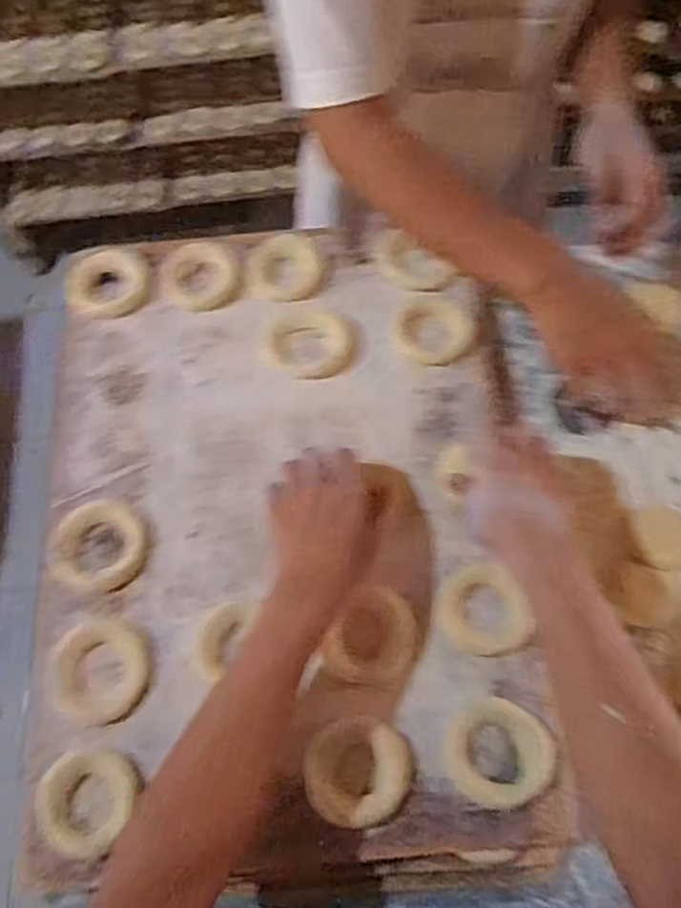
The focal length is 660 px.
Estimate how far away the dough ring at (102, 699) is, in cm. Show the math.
Edges: (102, 619), (102, 726)
Real size ≈ 8.8 cm
Apparent size = 726 − 619 = 107 px
Depth = focal length × real size / apparent size = 660 × 8.8 / 107 = 54.3 cm
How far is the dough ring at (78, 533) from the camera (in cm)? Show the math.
Edges: (48, 544), (150, 544)
Real size ≈ 9.2 cm
Apparent size = 150 − 48 = 102 px
Depth = focal length × real size / apparent size = 660 × 9.2 / 102 = 59.5 cm
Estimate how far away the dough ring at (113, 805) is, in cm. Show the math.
Edges: (87, 749), (87, 862)
Real size ≈ 8.5 cm
Apparent size = 862 − 749 = 113 px
Depth = focal length × real size / apparent size = 660 × 8.5 / 113 = 49.6 cm
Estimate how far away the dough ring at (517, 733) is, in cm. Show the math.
Edges: (498, 697), (498, 810)
Real size ≈ 8.8 cm
Apparent size = 810 − 697 = 113 px
Depth = focal length × real size / apparent size = 660 × 8.8 / 113 = 51.4 cm
